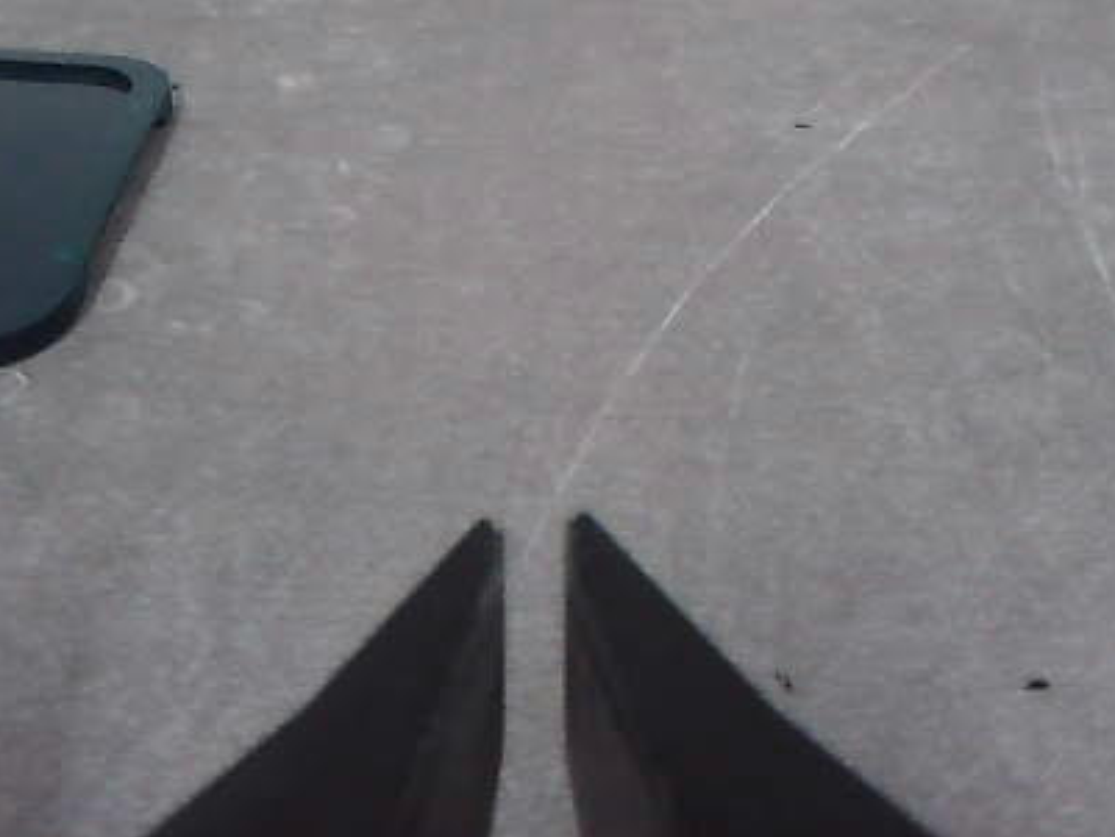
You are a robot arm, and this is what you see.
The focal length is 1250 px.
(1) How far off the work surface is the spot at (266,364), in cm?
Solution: 0.0
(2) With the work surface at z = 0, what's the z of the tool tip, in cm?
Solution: 11.4
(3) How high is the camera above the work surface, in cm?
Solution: 20.8
